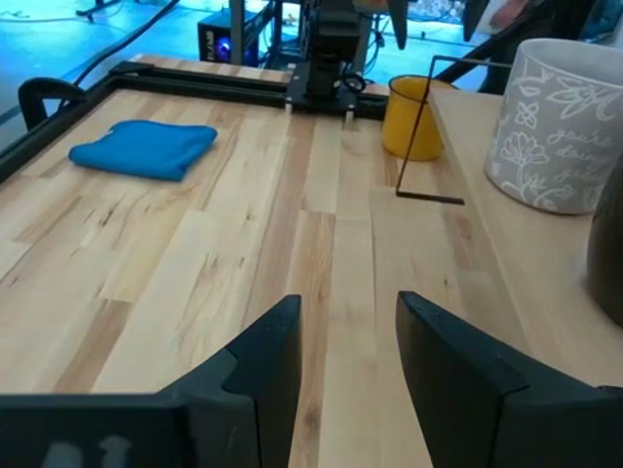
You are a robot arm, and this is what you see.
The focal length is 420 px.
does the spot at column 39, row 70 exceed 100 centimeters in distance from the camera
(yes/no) yes
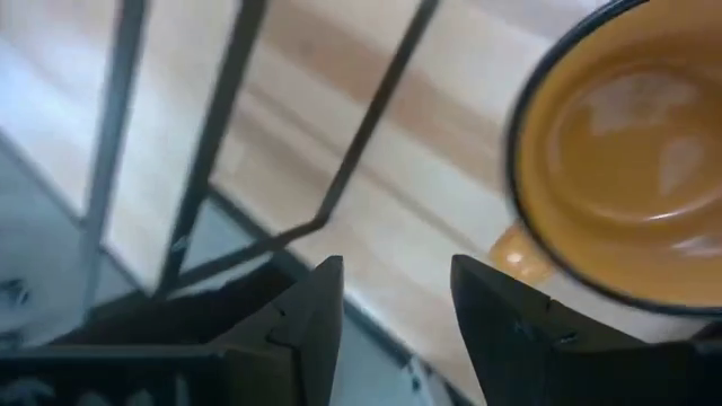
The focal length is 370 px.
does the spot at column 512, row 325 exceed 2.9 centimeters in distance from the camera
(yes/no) yes
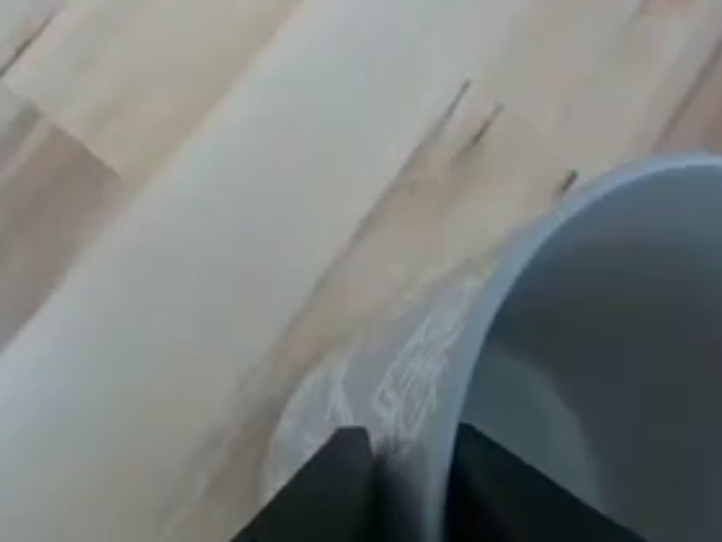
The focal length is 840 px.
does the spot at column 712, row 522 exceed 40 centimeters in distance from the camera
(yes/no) no
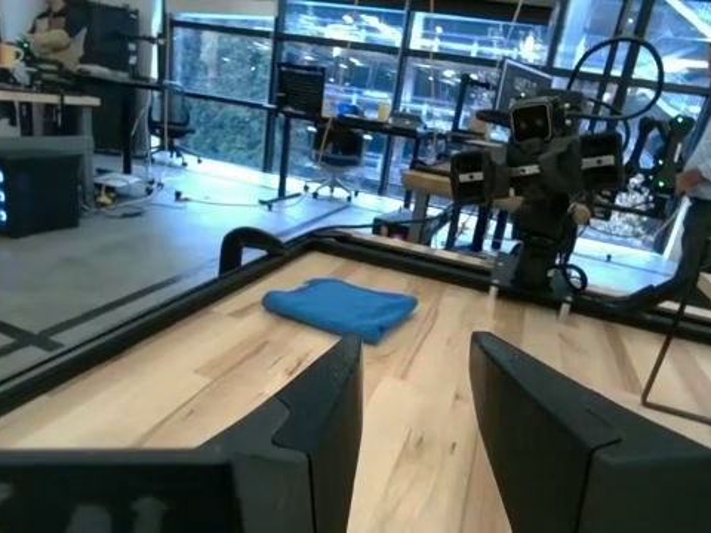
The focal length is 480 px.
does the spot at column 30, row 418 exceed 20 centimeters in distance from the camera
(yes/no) yes
